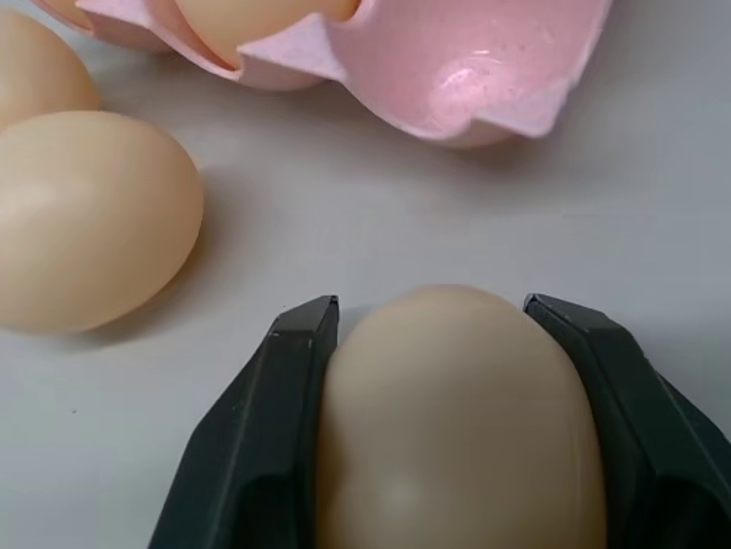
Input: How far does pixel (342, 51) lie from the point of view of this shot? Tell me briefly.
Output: 9.9 cm from the camera.
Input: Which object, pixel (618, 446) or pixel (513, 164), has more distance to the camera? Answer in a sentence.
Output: Pixel (513, 164) is the farther one.
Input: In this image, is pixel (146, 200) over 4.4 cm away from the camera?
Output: Yep
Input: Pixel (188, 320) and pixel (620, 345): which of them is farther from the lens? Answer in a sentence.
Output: Pixel (188, 320) is the more distant one.
